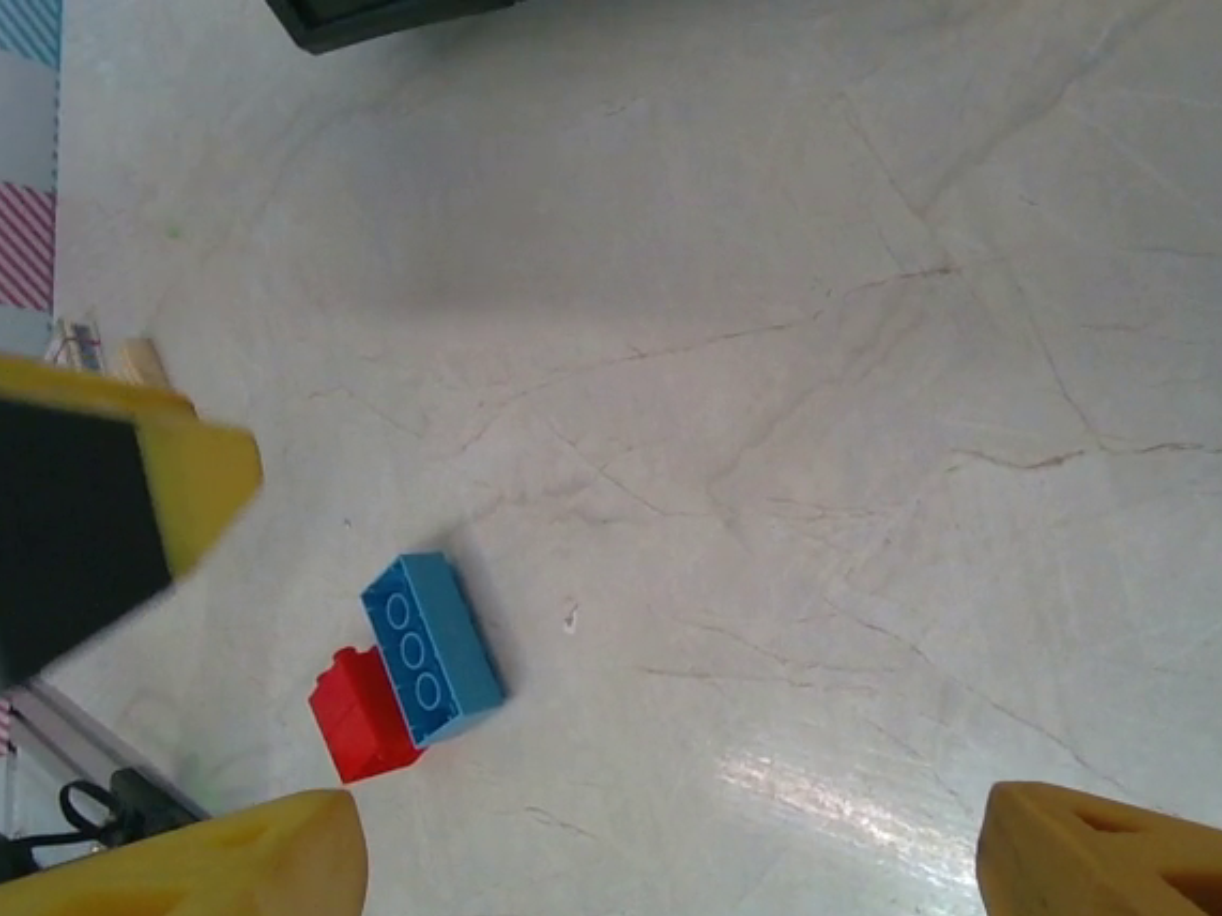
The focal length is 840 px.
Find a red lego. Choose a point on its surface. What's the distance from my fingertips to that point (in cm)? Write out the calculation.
Where the fingertips would meet: at (669, 833), depth ≈ 9.3 cm
Red lego: at (360, 715), depth ≈ 30.9 cm
Ahead = object depth − fingertip depth = 30.9 − 9.3 = 21.6 cm
Right of the fingertips ≈ -11.0 cm
Down from the fingertips ≈ 3.8 cm
Distance = √(ahead² + right² + down²) = √(21.6² + (-11.0)² + 3.8²) = 24.5 cm
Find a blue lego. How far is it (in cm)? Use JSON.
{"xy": [431, 643], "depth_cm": 30.2}
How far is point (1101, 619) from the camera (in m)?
0.187
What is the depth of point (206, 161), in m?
0.442
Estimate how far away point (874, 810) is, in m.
0.221
